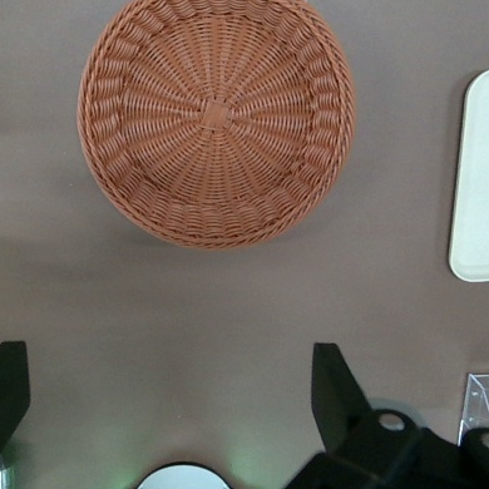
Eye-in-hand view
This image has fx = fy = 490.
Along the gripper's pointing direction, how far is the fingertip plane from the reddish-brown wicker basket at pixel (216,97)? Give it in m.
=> Around 0.408 m
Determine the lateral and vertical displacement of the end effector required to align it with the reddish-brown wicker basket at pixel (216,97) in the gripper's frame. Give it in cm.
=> 2.1 cm right and 9.6 cm up
